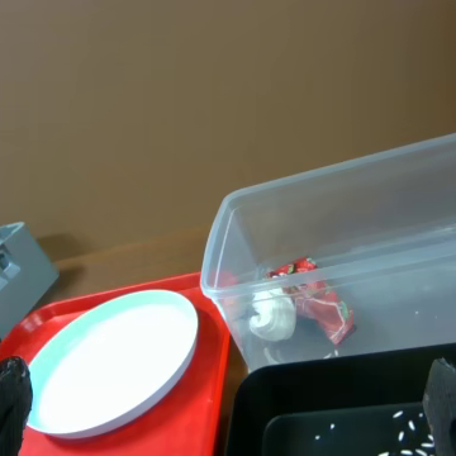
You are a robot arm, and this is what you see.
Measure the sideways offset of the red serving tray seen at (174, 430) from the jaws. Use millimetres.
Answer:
left by 42
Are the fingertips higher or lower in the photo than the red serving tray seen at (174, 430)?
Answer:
higher
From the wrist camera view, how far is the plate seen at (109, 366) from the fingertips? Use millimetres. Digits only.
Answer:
350
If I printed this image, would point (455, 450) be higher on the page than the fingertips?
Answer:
no
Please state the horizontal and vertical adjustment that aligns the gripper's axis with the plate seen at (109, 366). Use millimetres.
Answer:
left by 119, down by 225
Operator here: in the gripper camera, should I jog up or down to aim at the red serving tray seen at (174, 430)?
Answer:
down
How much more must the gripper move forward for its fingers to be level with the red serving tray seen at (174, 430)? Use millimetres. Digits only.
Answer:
150
